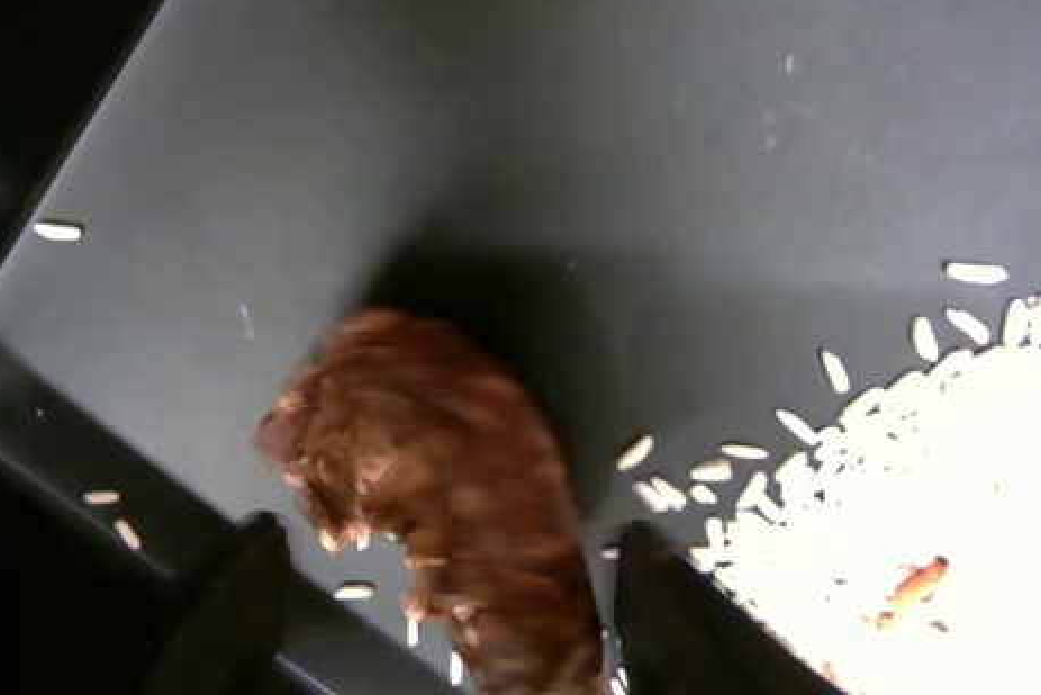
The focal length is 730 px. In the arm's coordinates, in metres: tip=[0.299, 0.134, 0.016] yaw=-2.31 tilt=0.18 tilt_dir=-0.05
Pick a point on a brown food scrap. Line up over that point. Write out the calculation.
Brown food scrap: at (417, 475)
Spot straight below the gripper: (446, 550)
Error right in the image ≈ -0.004 m
Error up in the image ≈ 0.013 m
Image right, in the arm's axes = (cos(yaw), sin(yaw)) = (cos(-2.31), sin(-2.31)) = (-0.674, -0.739)
Image up, in the arm's axes = (-sin(yaw), cos(yaw)) = (0.739, -0.674)
Move = error right × image right + error up × image up = -0.004 × (-0.674, -0.739) + 0.013 × (0.739, -0.674) = (0.012, -0.006) m
Target = tip + move = (0.299, 0.134) + (0.012, -0.006) = (0.311, 0.128) m
Length of the move = √(0.012² + (-0.006)²) = 0.013 m
Lined up already (within 0.02 m)? 0.013 < 0.02, so yes
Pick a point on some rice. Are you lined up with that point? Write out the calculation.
Rice: at (1015, 446)
Spot straight below the gripper: (446, 550)
Error right in the image ≈ 0.077 m
Error up in the image ≈ 0.012 m
Image right, in the arm's axes = (cos(yaw), sin(yaw)) = (cos(-2.31), sin(-2.31)) = (-0.674, -0.739)
Image up, in the arm's axes = (-sin(yaw), cos(yaw)) = (0.739, -0.674)
Move = error right × image right + error up × image up = 0.077 × (-0.674, -0.739) + 0.012 × (0.739, -0.674) = (-0.043, -0.065) m
Target = tip + move = (0.299, 0.134) + (-0.043, -0.065) = (0.256, 0.069) m
Length of the move = √((-0.043)² + (-0.065)²) = 0.078 m
Lined up (within 0.02 m)? 0.078 ≥ 0.02, so no
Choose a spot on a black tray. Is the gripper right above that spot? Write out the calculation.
Black tray: at (677, 133)
Spot straight below the gripper: (446, 550)
Error right in the image ≈ 0.026 m
Error up in the image ≈ 0.053 m
Image right, in the arm's axes = (cos(yaw), sin(yaw)) = (cos(-2.31), sin(-2.31)) = (-0.674, -0.739)
Image up, in the arm's axes = (-sin(yaw), cos(yaw)) = (0.739, -0.674)
Move = error right × image right + error up × image up = 0.026 × (-0.674, -0.739) + 0.053 × (0.739, -0.674) = (0.022, -0.055) m
Target = tip + move = (0.299, 0.134) + (0.022, -0.055) = (0.321, 0.079) m
Length of the move = √(0.022² + (-0.055)²) = 0.059 m
Lined up (within 0.02 m)? 0.059 ≥ 0.02, so no
